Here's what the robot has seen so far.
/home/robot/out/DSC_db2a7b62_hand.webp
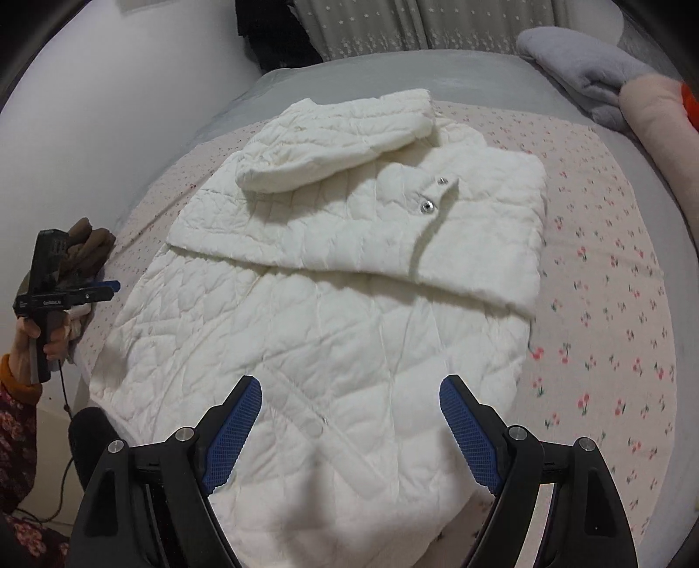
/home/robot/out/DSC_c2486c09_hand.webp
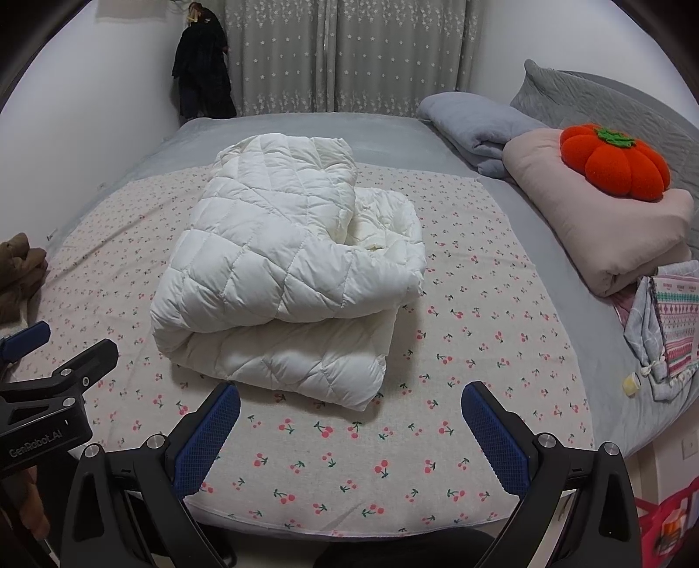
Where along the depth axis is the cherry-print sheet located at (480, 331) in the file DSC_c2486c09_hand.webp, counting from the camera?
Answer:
32.4 cm
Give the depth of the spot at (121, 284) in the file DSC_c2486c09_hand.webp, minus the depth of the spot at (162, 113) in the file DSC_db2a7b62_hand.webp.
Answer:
-65.8 cm
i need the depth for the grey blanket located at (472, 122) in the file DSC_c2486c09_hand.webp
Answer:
72.1 cm
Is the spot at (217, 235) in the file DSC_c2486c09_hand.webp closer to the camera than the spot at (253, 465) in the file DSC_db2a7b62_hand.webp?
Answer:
No
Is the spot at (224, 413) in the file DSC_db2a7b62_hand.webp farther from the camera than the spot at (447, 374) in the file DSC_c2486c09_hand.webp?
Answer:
No
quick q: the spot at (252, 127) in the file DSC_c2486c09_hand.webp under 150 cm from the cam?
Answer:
Yes
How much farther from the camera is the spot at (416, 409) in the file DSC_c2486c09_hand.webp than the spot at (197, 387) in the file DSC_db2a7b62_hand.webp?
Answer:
5.9 cm
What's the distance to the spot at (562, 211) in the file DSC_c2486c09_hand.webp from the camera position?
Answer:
47.6 cm
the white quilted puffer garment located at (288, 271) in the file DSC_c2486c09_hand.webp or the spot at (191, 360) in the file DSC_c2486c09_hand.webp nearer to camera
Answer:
The white quilted puffer garment located at (288, 271) in the file DSC_c2486c09_hand.webp
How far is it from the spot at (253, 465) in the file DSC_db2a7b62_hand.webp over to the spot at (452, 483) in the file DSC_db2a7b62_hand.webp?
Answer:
13.7 cm
